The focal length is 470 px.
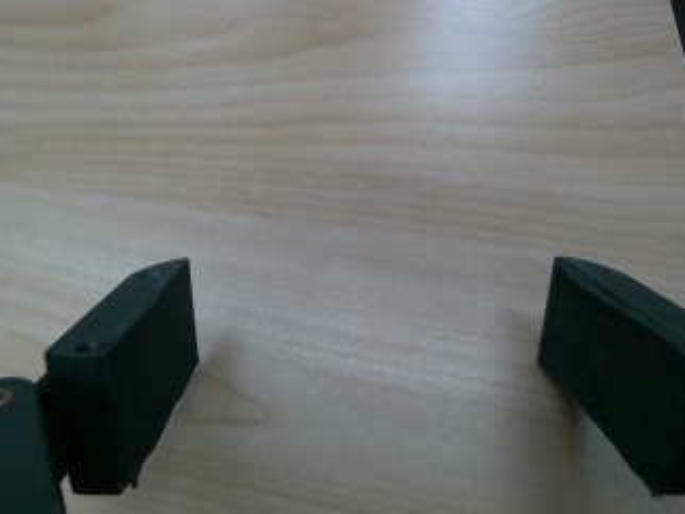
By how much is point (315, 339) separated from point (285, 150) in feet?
0.193

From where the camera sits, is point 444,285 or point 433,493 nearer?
point 433,493

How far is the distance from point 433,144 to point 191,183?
0.070 metres

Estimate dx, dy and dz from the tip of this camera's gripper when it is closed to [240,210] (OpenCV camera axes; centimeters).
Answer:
(-3.4, -1.9, 1.4)

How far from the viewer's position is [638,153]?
0.132 meters

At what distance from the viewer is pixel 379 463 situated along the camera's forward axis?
0.308ft

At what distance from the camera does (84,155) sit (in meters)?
0.138

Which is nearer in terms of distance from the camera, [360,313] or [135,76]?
[360,313]

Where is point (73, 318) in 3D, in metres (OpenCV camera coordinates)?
(-0.066, 0.015, 0.112)

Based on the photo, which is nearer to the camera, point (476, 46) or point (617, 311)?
point (617, 311)

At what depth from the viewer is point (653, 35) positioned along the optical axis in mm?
157

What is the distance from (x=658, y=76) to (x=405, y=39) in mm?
80

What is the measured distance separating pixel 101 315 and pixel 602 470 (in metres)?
0.096

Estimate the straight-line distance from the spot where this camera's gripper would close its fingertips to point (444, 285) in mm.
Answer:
19

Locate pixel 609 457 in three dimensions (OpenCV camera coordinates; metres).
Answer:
(0.053, 0.040, 0.093)

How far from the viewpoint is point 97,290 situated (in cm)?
11.6

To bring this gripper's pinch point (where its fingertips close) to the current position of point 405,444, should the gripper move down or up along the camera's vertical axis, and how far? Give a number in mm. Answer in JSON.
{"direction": "down", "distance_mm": 32}

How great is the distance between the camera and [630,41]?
15.6 cm

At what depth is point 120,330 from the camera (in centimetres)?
6.6

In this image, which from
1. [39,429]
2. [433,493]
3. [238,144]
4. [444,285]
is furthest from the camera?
[238,144]

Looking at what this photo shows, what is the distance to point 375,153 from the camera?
0.135 meters

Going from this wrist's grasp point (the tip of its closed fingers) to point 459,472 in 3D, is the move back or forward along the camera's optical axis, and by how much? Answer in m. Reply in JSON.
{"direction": "back", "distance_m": 0.020}

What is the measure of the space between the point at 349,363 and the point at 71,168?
0.101m

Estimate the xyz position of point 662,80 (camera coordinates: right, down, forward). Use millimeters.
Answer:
(100, -55, 146)

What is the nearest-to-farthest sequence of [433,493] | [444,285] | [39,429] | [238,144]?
[39,429], [433,493], [444,285], [238,144]

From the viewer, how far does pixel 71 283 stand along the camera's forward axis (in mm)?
117
